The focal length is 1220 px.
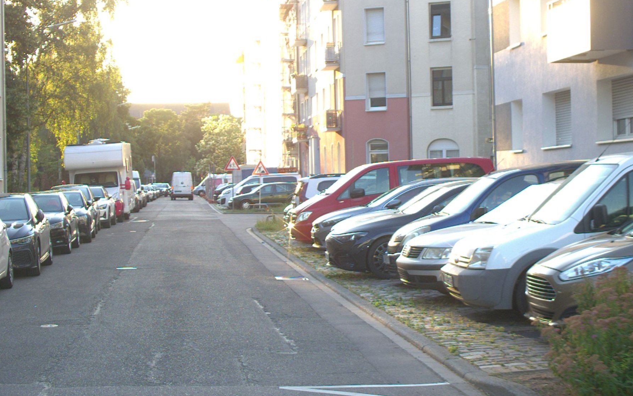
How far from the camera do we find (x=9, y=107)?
4444 cm

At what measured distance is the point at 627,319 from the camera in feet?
25.7

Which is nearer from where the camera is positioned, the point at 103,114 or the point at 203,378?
the point at 203,378

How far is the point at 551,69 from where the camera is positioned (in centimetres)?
3039

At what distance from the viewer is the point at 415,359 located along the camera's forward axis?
1125cm

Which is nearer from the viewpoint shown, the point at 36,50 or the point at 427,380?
the point at 427,380

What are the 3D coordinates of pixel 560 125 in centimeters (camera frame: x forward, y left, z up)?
(3011, -601, 178)

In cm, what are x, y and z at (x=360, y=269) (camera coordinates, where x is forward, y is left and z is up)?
(1923, -69, -111)

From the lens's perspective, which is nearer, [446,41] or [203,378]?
[203,378]

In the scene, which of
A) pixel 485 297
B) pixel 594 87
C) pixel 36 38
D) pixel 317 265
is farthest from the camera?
pixel 36 38

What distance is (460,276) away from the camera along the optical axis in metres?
13.2

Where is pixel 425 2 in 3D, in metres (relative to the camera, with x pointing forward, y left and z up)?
(64.59, -5.77, 10.27)

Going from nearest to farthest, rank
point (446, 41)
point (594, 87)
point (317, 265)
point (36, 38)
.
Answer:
point (317, 265) < point (594, 87) < point (36, 38) < point (446, 41)

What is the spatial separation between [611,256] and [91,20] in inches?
2233

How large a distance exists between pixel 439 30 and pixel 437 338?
175ft

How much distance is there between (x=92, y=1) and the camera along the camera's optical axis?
61.3 meters

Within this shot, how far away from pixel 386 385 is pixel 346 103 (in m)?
60.9

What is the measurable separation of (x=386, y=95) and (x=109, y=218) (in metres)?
30.5

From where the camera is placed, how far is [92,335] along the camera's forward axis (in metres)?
12.8

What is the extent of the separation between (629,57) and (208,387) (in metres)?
17.5

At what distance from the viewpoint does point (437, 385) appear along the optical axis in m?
9.85

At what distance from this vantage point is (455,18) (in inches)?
2529

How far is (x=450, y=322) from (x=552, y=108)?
17.8m
